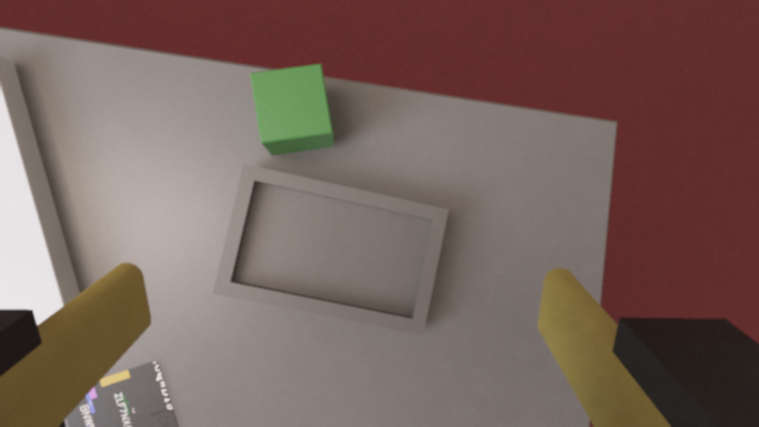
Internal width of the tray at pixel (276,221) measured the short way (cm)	5.7
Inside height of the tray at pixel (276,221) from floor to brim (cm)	0.8
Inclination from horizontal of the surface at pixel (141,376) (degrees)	0
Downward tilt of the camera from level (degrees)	84
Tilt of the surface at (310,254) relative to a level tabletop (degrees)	0
